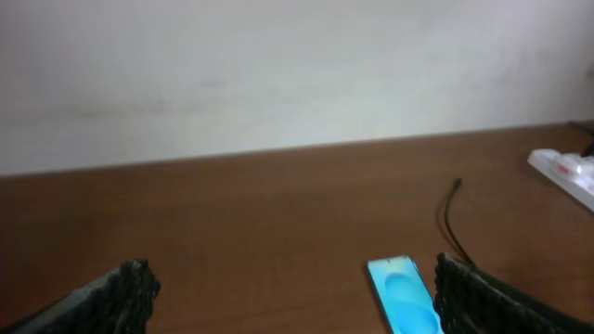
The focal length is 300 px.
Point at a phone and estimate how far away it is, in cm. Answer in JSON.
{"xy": [403, 292], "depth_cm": 40.9}
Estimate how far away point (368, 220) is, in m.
0.523
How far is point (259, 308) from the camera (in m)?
0.398
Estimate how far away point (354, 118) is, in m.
0.686
